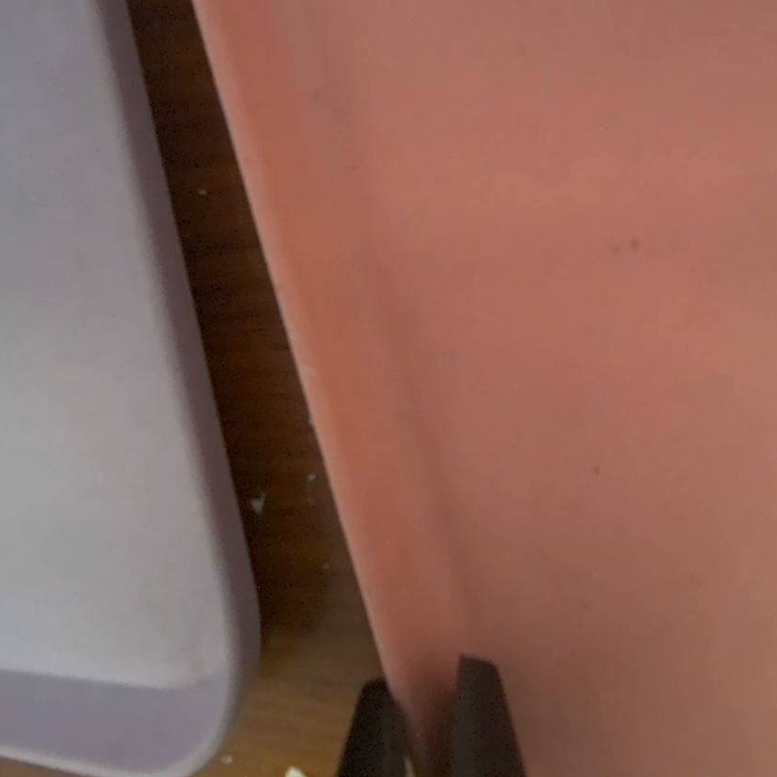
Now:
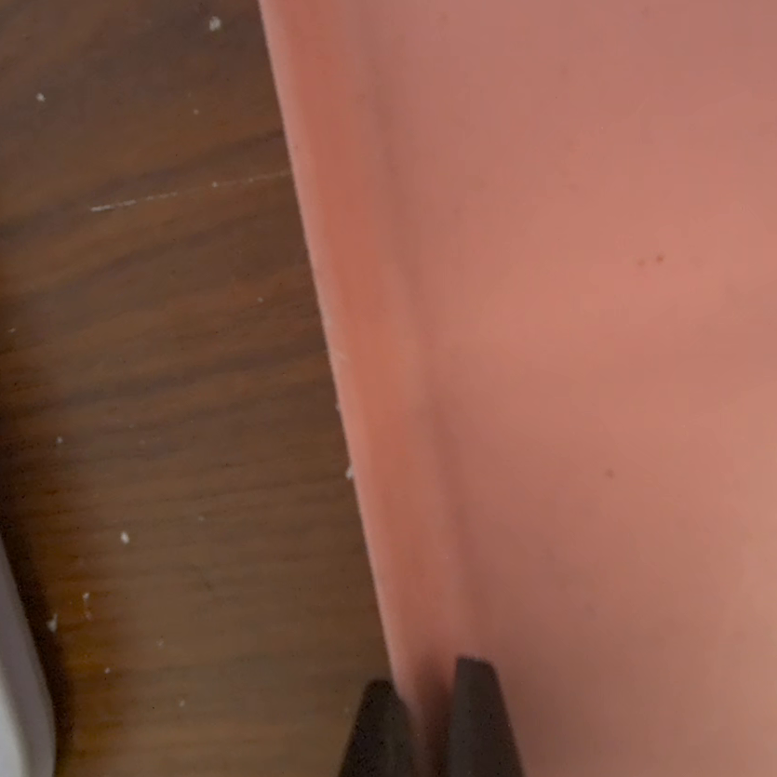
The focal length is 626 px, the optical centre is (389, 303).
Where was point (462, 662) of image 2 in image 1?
on the gripper
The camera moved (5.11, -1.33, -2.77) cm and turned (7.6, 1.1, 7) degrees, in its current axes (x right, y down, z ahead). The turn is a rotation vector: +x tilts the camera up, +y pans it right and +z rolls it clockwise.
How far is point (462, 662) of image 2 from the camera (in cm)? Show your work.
Same point in image 1: it moves with the camera, so can't triangulate
Estimated depth ≈ 9.1 cm
